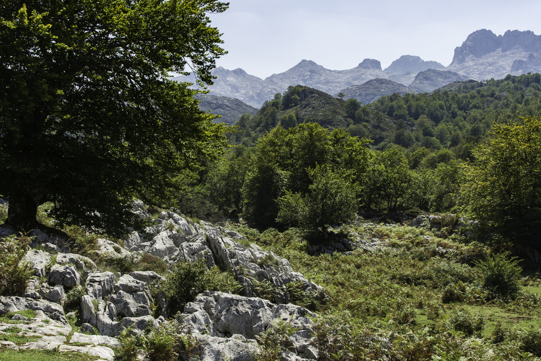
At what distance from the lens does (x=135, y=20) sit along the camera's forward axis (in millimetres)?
16336

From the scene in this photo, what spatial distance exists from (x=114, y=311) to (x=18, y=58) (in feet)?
30.0

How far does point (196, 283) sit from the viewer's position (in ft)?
51.1

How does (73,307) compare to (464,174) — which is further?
(464,174)

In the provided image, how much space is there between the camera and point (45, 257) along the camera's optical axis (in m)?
14.8

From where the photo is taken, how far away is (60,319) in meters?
12.8

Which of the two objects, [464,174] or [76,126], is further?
[464,174]

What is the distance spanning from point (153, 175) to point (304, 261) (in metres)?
16.8

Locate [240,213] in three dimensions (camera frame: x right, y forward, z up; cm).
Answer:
(-549, 7712, -558)

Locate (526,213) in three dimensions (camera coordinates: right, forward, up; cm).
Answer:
(2093, 3932, -257)

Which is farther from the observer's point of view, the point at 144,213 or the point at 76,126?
the point at 144,213

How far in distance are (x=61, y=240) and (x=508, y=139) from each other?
121 feet

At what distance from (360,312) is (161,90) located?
43.1 ft

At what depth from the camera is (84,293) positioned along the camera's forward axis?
46.1 ft

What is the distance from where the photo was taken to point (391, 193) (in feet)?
229

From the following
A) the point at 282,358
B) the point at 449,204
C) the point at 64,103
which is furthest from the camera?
the point at 449,204

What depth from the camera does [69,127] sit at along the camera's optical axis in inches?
695

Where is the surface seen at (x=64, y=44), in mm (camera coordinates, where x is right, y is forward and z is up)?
(-7017, 14343, 4596)

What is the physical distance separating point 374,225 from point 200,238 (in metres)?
38.6

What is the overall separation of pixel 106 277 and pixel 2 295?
3.06 meters

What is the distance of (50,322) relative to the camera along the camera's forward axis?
12.3 m

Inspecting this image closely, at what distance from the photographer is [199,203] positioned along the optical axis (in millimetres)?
68656

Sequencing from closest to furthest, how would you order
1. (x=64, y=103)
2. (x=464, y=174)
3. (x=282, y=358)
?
(x=282, y=358) → (x=64, y=103) → (x=464, y=174)
